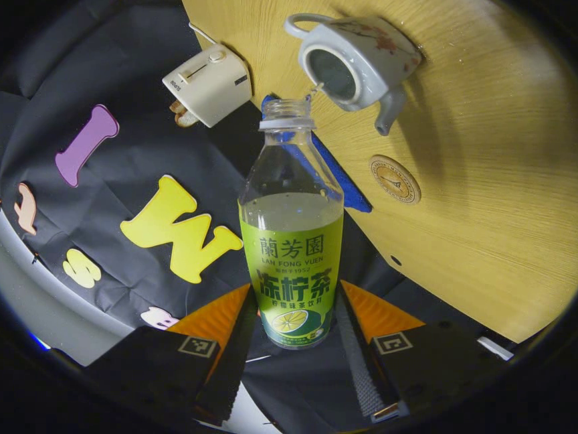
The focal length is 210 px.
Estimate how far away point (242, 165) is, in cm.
56.8
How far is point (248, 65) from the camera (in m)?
0.35
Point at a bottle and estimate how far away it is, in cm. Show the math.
Location: (290, 198)
Edge pixels: (240, 229), (342, 219)
Apparent span = sqrt((342 - 240)^2 + (229 - 219)^2) = 102 px
Real span ≈ 4.9 cm
Depth = focal length * real span / apparent span = 210 * 4.9 / 102 = 10.1 cm
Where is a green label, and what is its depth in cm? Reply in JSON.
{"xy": [294, 257], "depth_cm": 9.5}
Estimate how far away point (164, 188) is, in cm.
54.4
